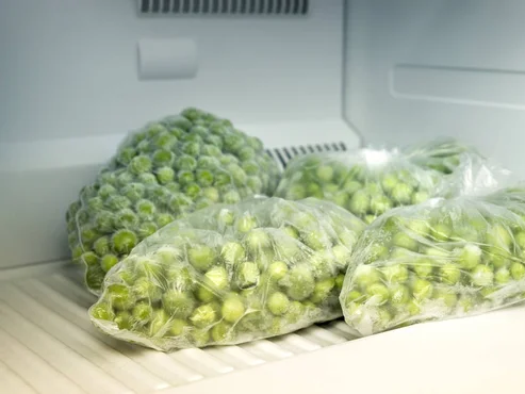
How far into the scene is the crinkled plastic wrap near [230, 276], counting from the camera? Tell me briefly. -> About 843 mm from the camera.
